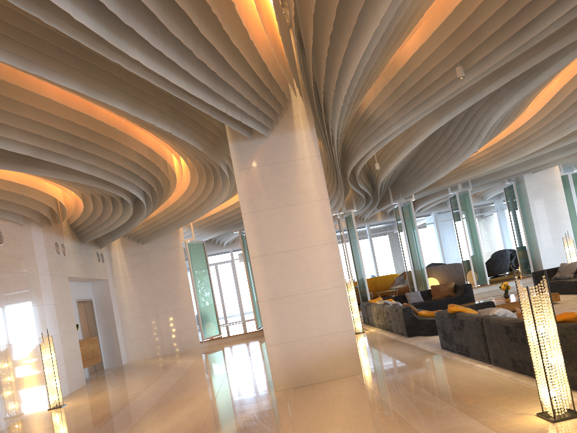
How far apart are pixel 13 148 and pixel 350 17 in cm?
410

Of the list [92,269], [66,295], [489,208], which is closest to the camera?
[66,295]

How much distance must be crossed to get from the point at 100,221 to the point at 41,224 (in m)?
1.52

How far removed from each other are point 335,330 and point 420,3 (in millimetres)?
4244

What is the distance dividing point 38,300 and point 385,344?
6962 mm

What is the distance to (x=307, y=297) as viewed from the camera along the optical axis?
7640 mm

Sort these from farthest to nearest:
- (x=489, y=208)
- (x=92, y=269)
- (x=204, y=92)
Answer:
(x=489, y=208), (x=92, y=269), (x=204, y=92)

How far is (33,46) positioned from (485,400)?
497 cm

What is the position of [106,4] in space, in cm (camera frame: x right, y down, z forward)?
(-129, -150, 407)

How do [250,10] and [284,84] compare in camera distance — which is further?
[284,84]

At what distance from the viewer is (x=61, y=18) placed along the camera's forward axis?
4.13 m

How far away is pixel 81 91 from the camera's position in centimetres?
523

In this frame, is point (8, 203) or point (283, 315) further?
point (8, 203)

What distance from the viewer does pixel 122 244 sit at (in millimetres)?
17371

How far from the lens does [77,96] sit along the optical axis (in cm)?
680

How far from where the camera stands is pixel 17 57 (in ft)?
14.9

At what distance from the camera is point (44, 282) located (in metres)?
11.7

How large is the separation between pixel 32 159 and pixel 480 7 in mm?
5814

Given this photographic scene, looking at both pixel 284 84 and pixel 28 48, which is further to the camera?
pixel 284 84

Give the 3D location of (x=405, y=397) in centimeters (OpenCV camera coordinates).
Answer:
(124, 192, 570)

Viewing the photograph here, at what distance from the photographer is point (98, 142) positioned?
7.61 meters

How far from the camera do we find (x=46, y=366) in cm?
997

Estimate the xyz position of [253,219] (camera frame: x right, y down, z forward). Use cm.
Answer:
(-49, 5, 775)
